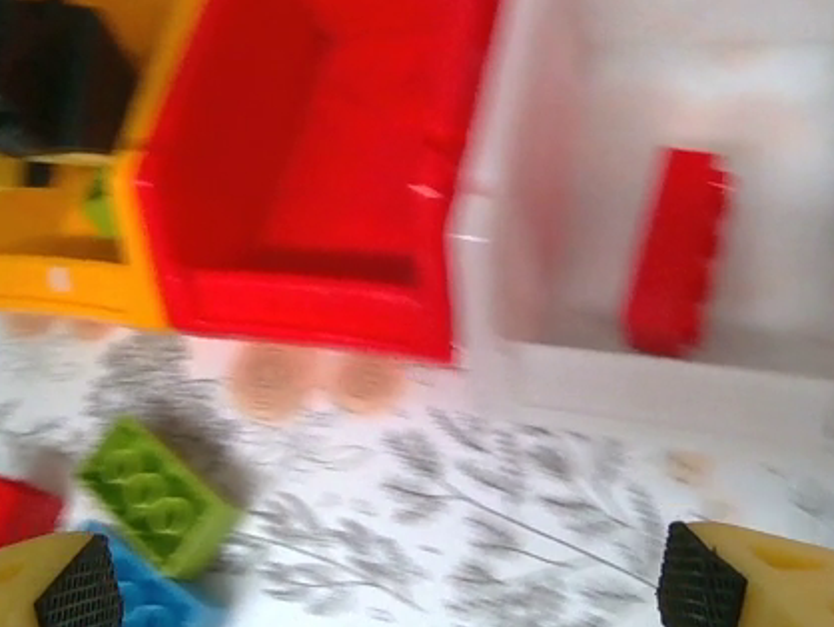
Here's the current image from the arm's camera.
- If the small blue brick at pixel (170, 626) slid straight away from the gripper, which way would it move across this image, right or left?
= left
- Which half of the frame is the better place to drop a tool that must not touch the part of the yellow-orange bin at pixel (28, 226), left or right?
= right
